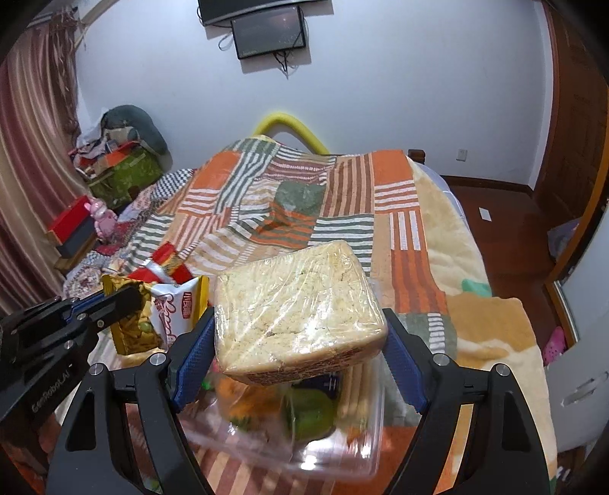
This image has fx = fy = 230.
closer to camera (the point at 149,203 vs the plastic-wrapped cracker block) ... the plastic-wrapped cracker block
